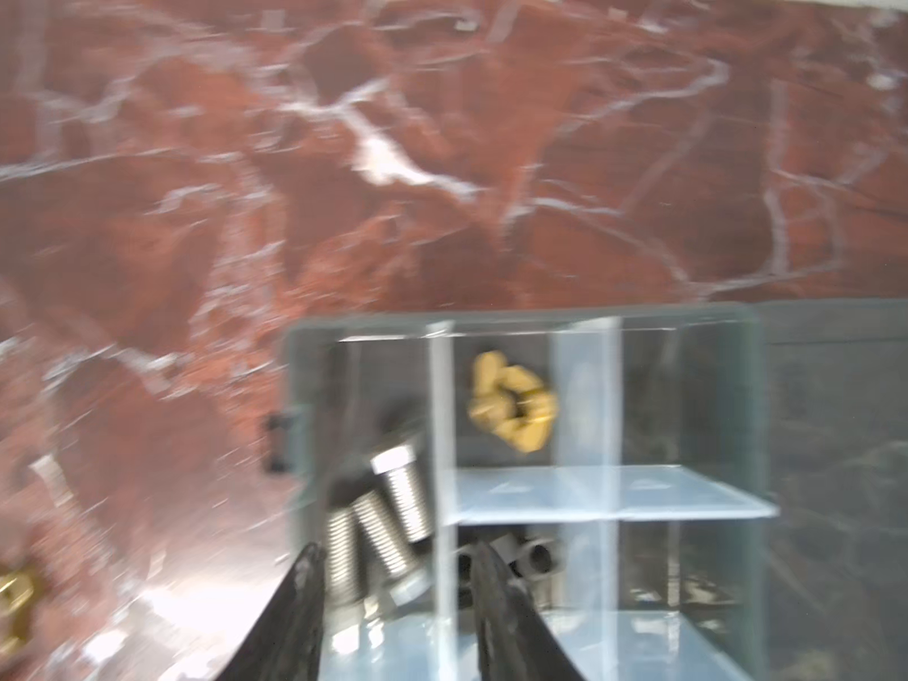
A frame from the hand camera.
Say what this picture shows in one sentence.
A blurry view from above shows a gripper over a clear compartment box holding bolts and other small parts on a veined, reddish stone-like surface.

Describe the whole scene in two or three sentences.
A clear plastic organizer with several compartments sits on a reddish-brown surface with white veins, like marble. Silver bolts lie in its left compartment, a few yellow pieces are in an upper one, and dark cylindrical pieces are in a lower one. Two dark gripper fingers reach in from the bottom edge, and the image is somewhat blurry.

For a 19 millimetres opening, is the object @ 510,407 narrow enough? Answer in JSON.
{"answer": false}

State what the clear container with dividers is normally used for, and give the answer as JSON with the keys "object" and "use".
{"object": "clear container with dividers", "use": "storing and sorting small parts"}

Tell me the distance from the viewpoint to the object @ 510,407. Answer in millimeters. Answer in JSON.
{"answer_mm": 196}

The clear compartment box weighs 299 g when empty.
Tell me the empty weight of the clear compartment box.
The clear compartment box weighs 299 g when empty.

